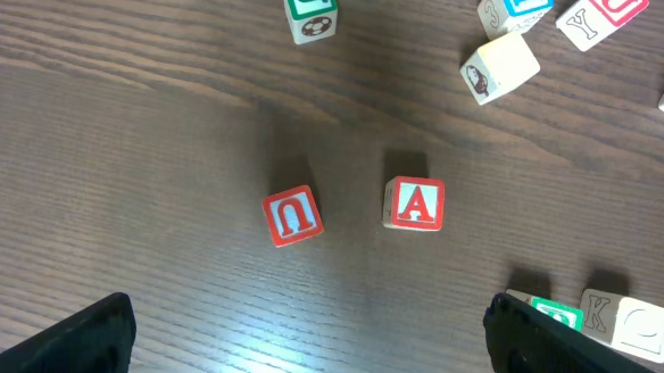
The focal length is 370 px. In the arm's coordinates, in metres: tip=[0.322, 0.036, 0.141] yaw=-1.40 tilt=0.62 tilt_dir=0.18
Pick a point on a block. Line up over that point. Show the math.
Block: at (289, 206)
Spot straight below the gripper: (305, 273)
Offset right in the image ~ -0.009 m
Offset up in the image ~ 0.041 m
Image right, in the arm's axes = (cos(yaw), sin(yaw)) = (cos(-1.40), sin(-1.40)) = (0.170, -0.985)
Image up, in the arm's axes = (-sin(yaw), cos(yaw)) = (0.985, 0.170)
Move = offset right * image right + offset up * image up = -0.009 * (0.170, -0.985) + 0.041 * (0.985, 0.170) = (0.039, 0.016) m
Target = tip + move = (0.322, 0.036) + (0.039, 0.016) = (0.361, 0.052) m
Length of the move = sqrt(0.039**2 + 0.016**2) = 0.042 m
Already lined up (within 0.02 m)? 0.042 >= 0.02, so no
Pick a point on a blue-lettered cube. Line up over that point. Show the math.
Blue-lettered cube: at (516, 2)
Spot straight below the gripper: (305, 273)
Offset right in the image ~ 0.134 m
Offset up in the image ~ 0.171 m
Image right, in the arm's axes = (cos(yaw), sin(yaw)) = (cos(-1.40), sin(-1.40)) = (0.170, -0.985)
Image up, in the arm's axes = (-sin(yaw), cos(yaw)) = (0.985, 0.170)
Move = offset right * image right + offset up * image up = 0.134 * (0.170, -0.985) + 0.171 * (0.985, 0.170) = (0.191, -0.103) m
Target = tip + move = (0.322, 0.036) + (0.191, -0.103) = (0.513, -0.067) m
Length of the move = sqrt(0.191**2 + (-0.103)**2) = 0.217 m
Already lined up (within 0.02 m)? 0.217 >= 0.02, so no
